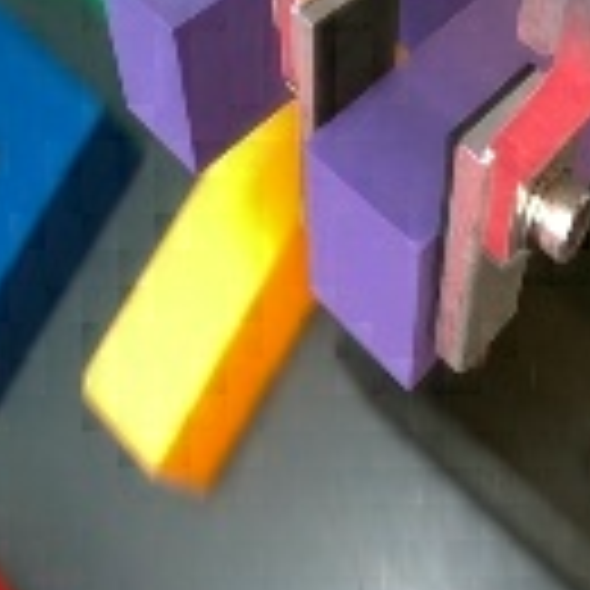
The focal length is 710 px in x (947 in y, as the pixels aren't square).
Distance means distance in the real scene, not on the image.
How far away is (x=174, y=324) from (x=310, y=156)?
105mm

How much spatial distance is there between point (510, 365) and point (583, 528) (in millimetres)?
45

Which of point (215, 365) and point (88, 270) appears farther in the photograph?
point (88, 270)

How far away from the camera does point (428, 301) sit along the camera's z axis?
138 millimetres

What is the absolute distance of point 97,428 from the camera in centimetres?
27.9

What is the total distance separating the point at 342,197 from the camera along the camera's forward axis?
140 mm

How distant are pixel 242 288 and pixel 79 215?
0.305 ft

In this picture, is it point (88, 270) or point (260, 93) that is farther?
point (88, 270)

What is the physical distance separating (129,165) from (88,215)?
0.88 inches

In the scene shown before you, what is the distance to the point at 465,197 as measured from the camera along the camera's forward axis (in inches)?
4.74

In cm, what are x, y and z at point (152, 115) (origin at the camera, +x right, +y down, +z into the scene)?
(-3.7, -3.4, 19.4)

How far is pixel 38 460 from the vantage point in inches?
11.18

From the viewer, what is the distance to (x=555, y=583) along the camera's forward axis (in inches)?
8.28

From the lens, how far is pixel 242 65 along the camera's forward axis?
0.616 ft

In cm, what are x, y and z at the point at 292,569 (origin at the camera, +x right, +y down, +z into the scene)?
(-0.1, 7.1, 23.9)

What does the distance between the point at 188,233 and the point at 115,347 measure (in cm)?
3.7

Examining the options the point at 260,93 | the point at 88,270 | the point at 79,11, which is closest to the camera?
the point at 260,93

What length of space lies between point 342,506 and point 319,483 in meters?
0.01

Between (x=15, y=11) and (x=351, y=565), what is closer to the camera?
(x=351, y=565)

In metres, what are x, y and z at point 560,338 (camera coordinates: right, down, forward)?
(0.086, 0.010, 0.224)

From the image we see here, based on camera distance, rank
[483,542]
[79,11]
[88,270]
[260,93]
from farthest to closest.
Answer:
[79,11] → [88,270] → [483,542] → [260,93]

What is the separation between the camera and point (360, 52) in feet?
0.49

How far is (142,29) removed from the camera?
180mm
